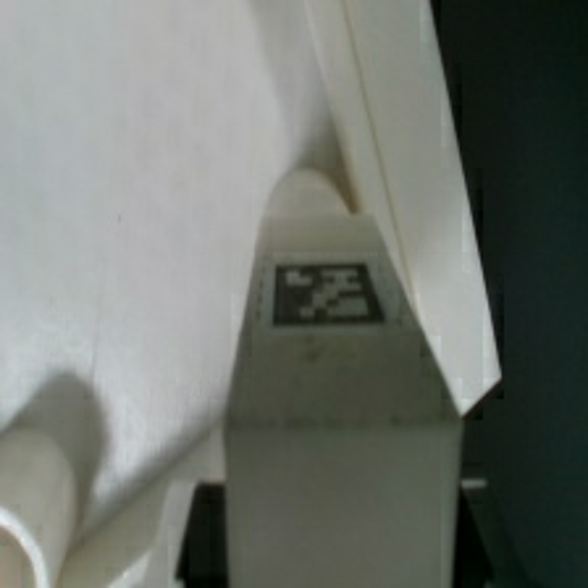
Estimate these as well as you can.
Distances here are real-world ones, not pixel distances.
The spot at pixel (505,387) lies at a distance from the spot at pixel (240,203) of about 0.113 metres.
The spot at pixel (171,287) sits 0.145 metres from the camera.
Comparing the spot at pixel (531,143) and the spot at pixel (402,171), the more distant object is the spot at pixel (531,143).
The depth of the spot at pixel (56,374) is 0.147 metres.
